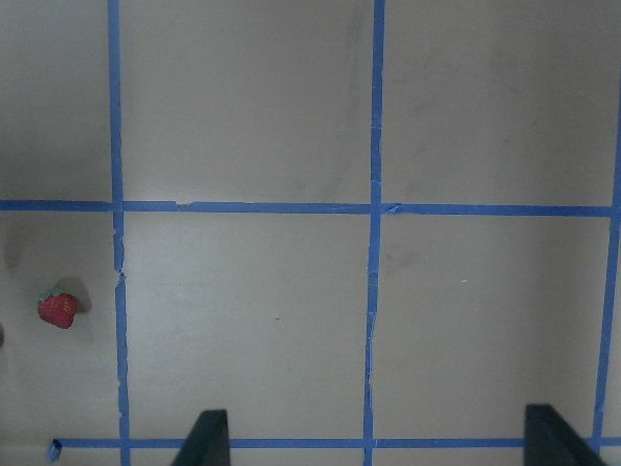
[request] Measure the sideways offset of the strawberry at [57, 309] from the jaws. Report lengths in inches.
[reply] Something like 10.5 in left.
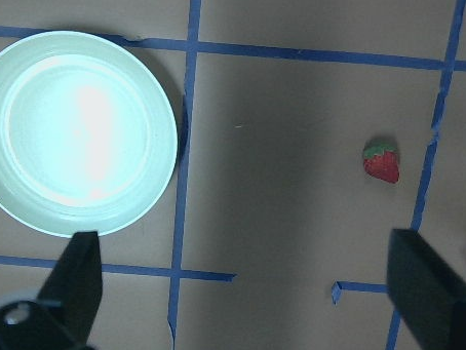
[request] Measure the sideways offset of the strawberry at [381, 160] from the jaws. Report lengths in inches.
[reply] Something like 5.5 in right.
